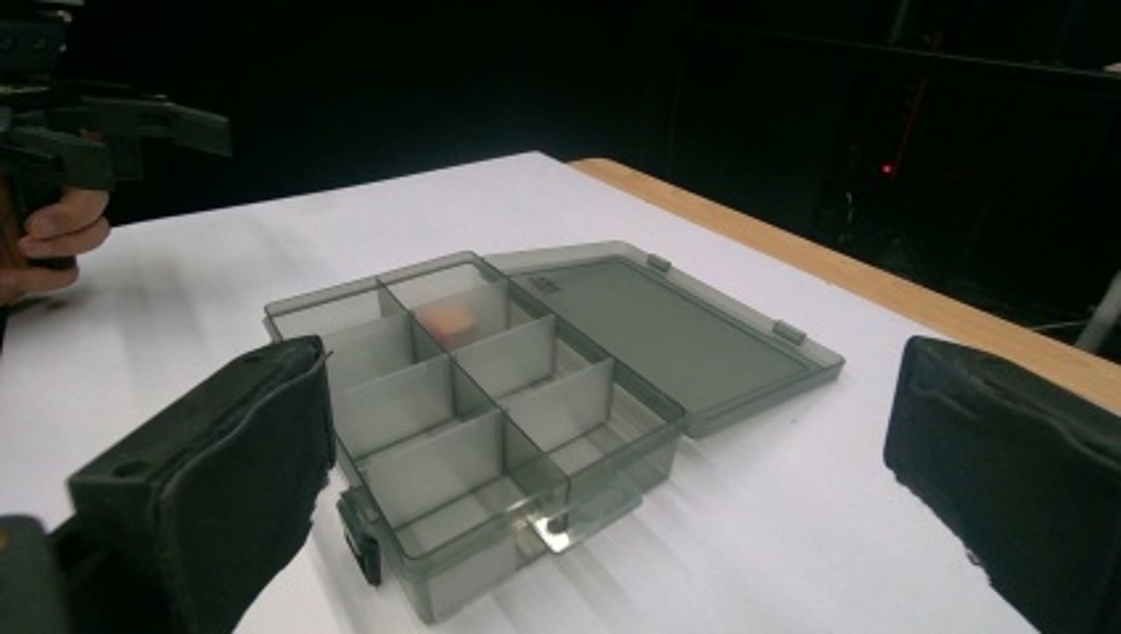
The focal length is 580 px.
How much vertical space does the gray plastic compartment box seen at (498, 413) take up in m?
It stands 0.043 m high.
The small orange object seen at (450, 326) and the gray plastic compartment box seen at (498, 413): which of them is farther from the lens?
The small orange object is further.
